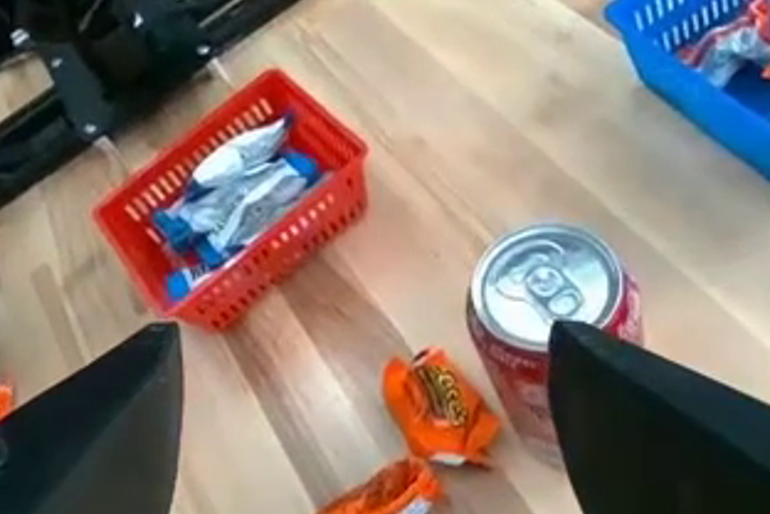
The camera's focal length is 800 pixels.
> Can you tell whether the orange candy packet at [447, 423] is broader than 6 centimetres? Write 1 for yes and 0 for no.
0
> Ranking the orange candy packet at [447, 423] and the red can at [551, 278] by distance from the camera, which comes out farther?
From the camera's viewpoint, the farther of the orange candy packet at [447, 423] and the red can at [551, 278] is the orange candy packet.
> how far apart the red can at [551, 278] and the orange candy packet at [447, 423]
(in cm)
The direct distance between the red can at [551, 278] and the orange candy packet at [447, 423] works out to 12 centimetres.
